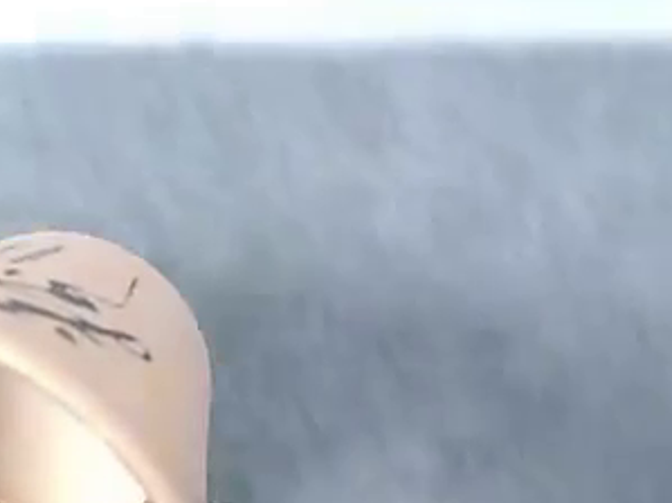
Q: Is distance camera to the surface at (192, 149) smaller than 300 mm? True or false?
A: false
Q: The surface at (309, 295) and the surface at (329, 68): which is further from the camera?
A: In terms of distance to the camera, between the surface at (309, 295) and the surface at (329, 68) the larger belongs to the surface at (329, 68).
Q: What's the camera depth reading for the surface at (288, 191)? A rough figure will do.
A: By my estimate, the surface at (288, 191) is 460 mm from the camera.
